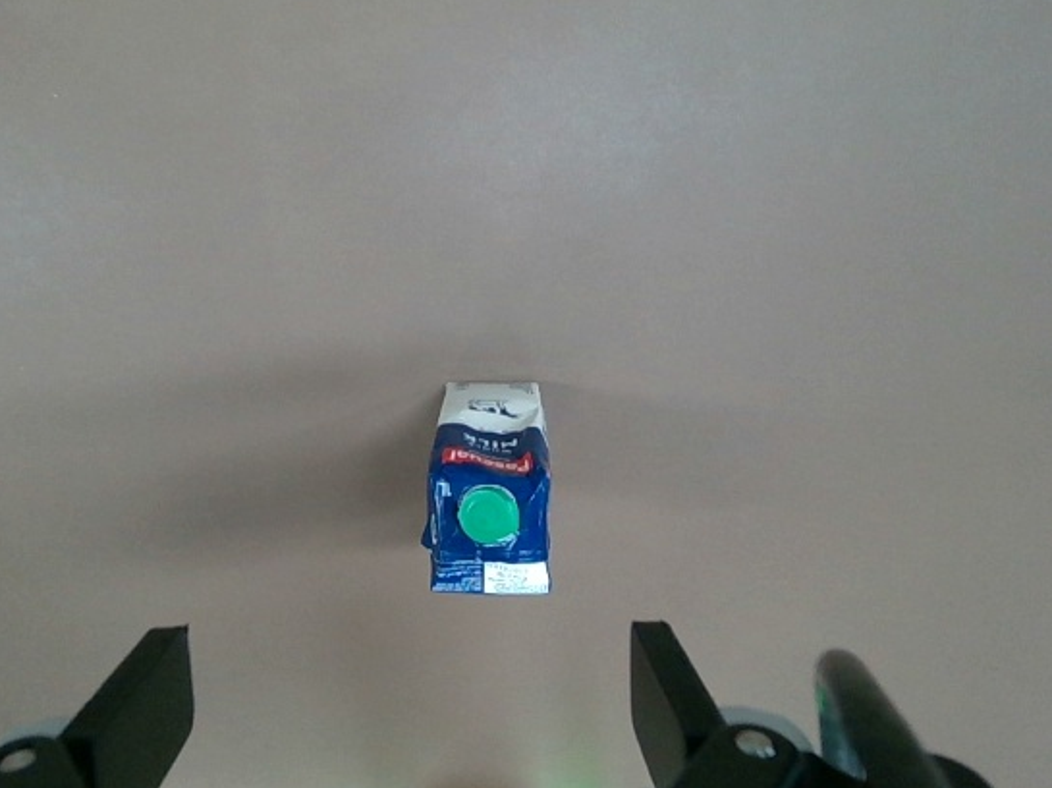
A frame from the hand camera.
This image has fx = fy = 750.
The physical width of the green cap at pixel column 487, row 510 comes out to 3.4 cm.
